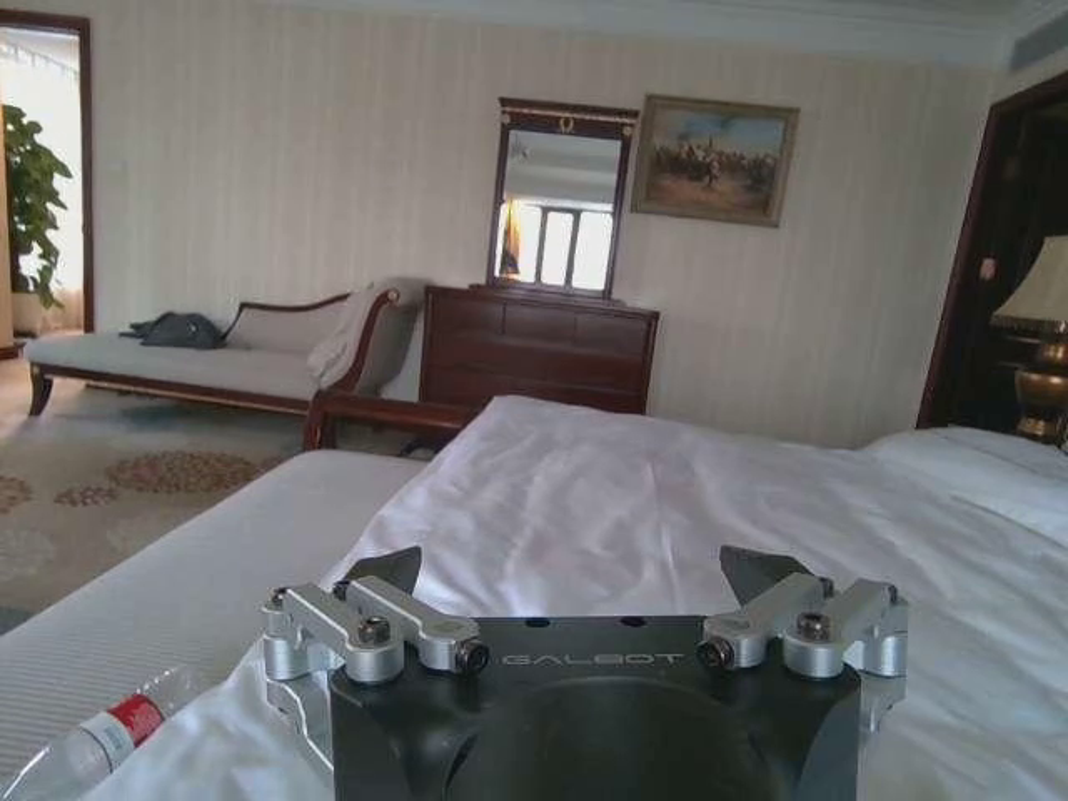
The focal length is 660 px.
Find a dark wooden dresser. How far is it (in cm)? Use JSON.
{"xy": [561, 349], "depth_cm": 328.0}
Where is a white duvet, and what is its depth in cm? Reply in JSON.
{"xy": [558, 509], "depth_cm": 102.2}
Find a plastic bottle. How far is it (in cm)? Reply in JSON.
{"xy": [79, 758], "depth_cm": 58.7}
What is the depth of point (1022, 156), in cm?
325.0
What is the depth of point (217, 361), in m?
3.284
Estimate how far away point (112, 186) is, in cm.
372.9
